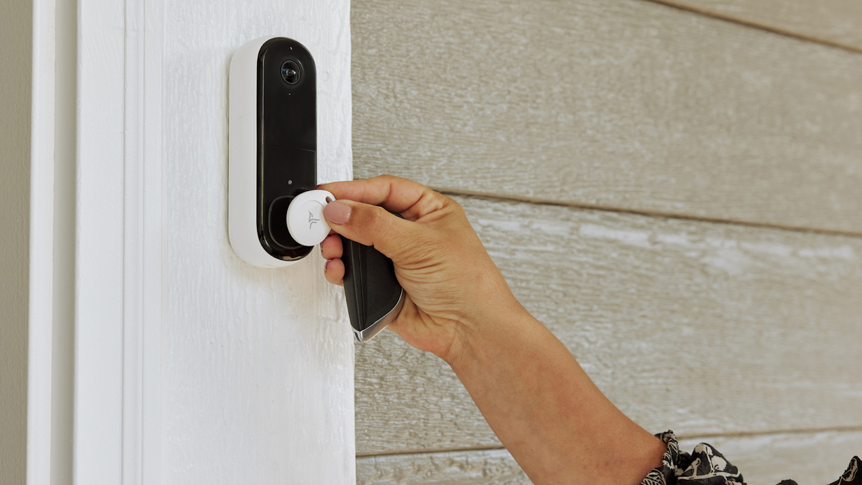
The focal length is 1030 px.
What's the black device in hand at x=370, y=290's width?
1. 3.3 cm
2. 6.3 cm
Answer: 1. 3.3 cm
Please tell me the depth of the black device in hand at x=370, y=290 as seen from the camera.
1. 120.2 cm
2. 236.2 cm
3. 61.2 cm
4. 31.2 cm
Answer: 3. 61.2 cm
